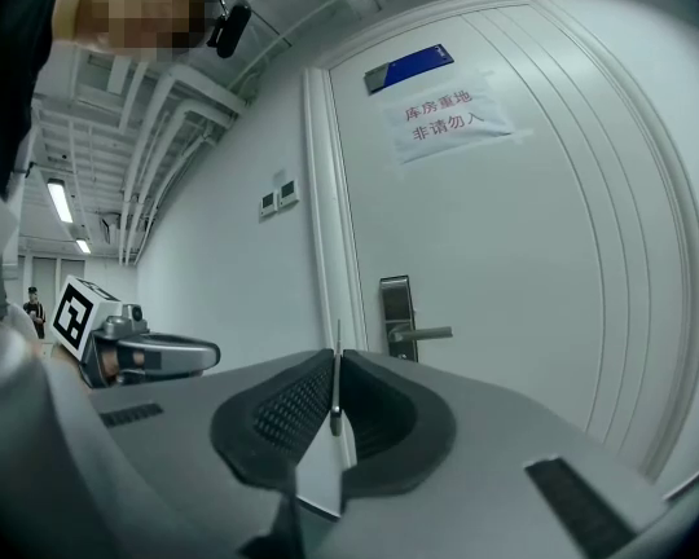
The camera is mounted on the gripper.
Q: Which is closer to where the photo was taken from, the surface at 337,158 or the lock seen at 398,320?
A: the lock seen at 398,320
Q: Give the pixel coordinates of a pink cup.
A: pink cup not visible
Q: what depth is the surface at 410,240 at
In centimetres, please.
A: about 46.1 centimeters
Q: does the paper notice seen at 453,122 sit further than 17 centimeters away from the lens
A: yes
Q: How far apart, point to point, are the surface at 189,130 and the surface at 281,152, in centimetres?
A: about 112.5 centimeters
